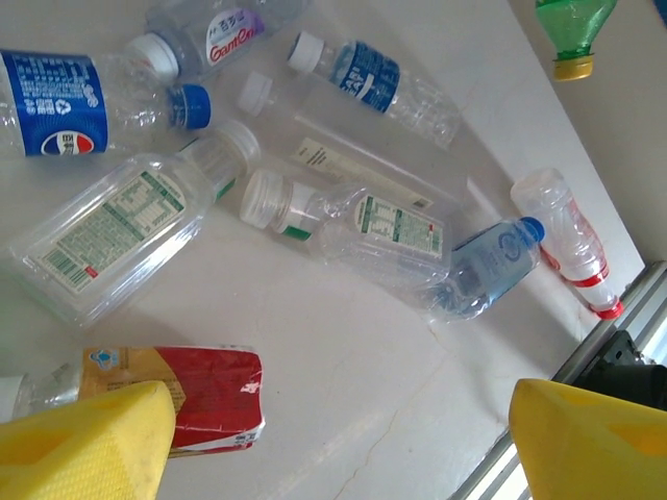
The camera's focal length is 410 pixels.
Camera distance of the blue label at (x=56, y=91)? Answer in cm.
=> 21.6 centimetres from the camera.
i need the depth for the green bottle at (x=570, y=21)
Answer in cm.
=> That's 33.4 centimetres.
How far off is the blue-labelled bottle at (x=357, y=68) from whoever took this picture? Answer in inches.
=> The depth is 13.0 inches.
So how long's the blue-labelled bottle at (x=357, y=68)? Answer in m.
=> I'd say 0.162 metres.
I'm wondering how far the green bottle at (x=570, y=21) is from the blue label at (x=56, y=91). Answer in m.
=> Somewhere around 0.377 metres.
